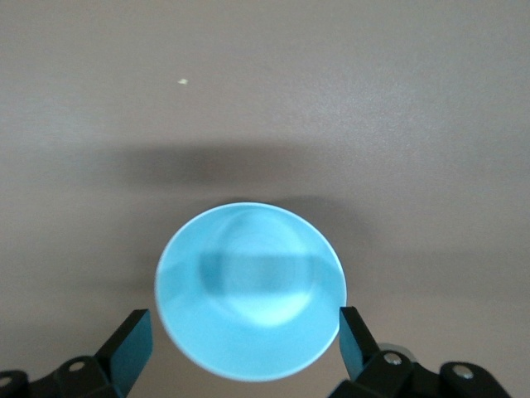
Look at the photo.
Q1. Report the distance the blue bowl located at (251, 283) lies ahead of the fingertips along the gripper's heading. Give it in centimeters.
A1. 7.2 cm.

